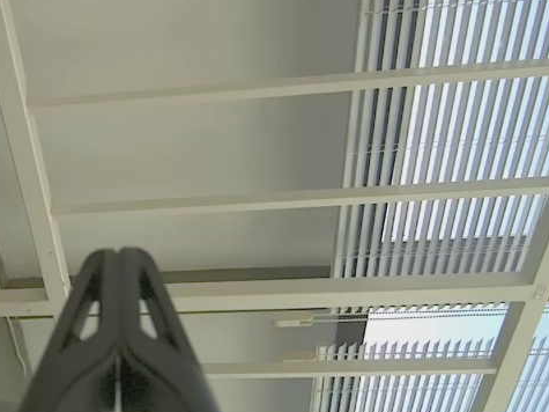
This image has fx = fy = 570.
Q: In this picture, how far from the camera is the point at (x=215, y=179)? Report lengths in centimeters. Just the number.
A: 117.4
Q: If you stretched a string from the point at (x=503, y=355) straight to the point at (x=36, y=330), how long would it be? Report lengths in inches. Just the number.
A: 37.8
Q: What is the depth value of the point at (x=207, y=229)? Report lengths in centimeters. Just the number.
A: 120.1
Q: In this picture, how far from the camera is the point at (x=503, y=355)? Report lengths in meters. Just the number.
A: 1.174
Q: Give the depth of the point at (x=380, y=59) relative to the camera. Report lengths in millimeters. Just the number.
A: 957
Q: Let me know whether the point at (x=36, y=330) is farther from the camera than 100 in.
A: no
